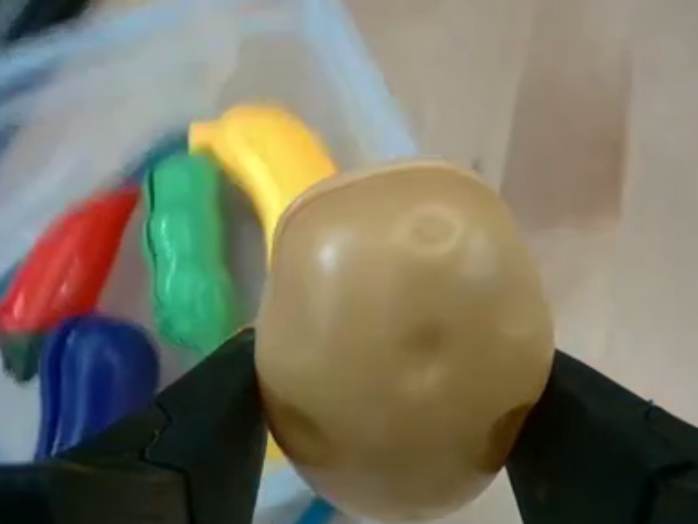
Across, is the tan potato at (404, 319) bigger than 3 inches? Return a boolean. False
Compare the red pepper at (60, 277) with the tan potato at (404, 319): which one is closer to the camera? tan potato
Quick question, how long is the red pepper at (60, 277), in inches? Digits only. 3.2
For the log: distance between the tan potato at (404, 319) and the red pepper at (60, 277), in inches? Digits only. 6.7
